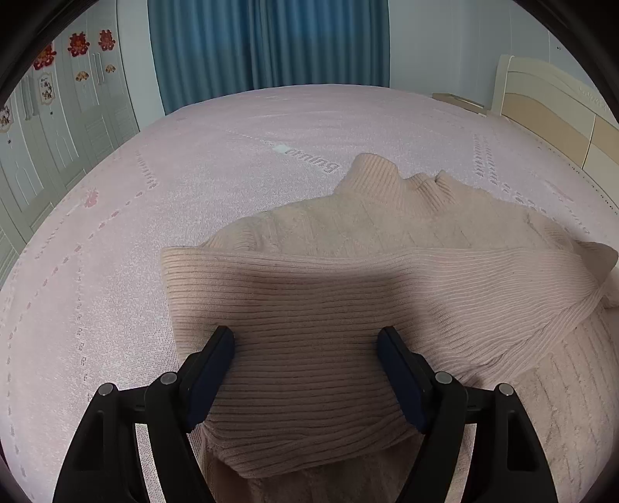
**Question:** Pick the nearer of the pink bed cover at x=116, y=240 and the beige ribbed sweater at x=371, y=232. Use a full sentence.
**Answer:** Out of the pink bed cover at x=116, y=240 and the beige ribbed sweater at x=371, y=232, closest to the camera is the beige ribbed sweater.

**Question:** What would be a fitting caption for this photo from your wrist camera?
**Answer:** A knit garment lies partly folded on a bed in front of the gripper.

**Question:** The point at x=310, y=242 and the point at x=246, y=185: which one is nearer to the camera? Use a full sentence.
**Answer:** The nearer to the camera, of the point at x=310, y=242 and the point at x=246, y=185, is the point at x=310, y=242.

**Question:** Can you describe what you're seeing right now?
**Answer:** I see a beige knit sweater on a pale pink bed cover, with my two dark gripper fingers in front of it and blue curtains in the background.

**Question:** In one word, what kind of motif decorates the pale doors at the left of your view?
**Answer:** Floral

